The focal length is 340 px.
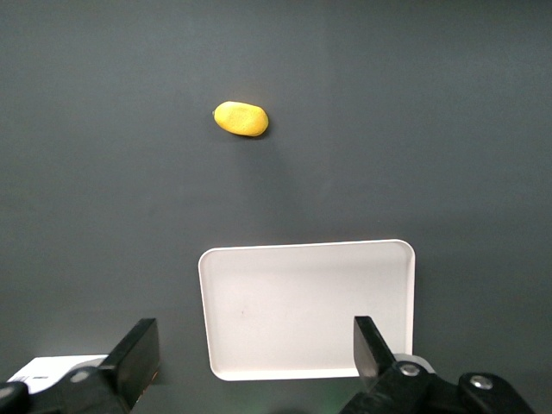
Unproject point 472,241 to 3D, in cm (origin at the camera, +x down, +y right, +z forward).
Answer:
(5.3, 33.5, 57.6)

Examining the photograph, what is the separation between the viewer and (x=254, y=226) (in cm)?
58.1

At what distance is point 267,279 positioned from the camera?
59.9cm

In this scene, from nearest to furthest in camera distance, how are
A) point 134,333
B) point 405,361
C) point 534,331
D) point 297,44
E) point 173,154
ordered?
point 405,361 → point 134,333 → point 297,44 → point 173,154 → point 534,331

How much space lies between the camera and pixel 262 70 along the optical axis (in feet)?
1.738

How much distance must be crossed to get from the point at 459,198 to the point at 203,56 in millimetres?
481

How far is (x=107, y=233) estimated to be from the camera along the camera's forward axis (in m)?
0.592

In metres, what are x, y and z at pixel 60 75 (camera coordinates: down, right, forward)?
(-0.221, -0.354, 0.540)

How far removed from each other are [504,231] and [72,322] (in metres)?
0.799

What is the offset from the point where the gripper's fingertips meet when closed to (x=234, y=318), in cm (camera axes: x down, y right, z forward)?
(14.5, -7.0, 45.3)

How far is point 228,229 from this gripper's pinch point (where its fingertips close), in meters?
0.427

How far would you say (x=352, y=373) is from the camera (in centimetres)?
62.9

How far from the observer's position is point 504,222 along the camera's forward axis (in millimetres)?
567

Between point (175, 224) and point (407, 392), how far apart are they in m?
0.539

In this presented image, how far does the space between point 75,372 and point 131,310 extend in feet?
1.885

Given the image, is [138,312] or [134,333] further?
[138,312]

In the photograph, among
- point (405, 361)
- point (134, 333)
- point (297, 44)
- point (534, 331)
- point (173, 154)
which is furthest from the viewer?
point (534, 331)

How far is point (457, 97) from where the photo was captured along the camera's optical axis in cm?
52.9

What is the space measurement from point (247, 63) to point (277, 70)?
1.88 inches

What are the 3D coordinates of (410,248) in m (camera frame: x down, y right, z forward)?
(0.064, 0.228, 0.574)

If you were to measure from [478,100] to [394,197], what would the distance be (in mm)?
200

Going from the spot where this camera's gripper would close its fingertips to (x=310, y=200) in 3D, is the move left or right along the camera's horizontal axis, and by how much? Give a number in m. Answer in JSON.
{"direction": "right", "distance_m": 0.066}

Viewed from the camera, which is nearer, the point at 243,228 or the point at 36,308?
the point at 243,228

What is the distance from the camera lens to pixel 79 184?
576 millimetres

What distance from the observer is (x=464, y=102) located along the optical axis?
530 millimetres

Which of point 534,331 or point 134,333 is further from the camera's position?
point 534,331

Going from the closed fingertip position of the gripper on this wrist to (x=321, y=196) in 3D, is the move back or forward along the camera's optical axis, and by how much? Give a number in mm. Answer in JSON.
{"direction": "forward", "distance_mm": 404}
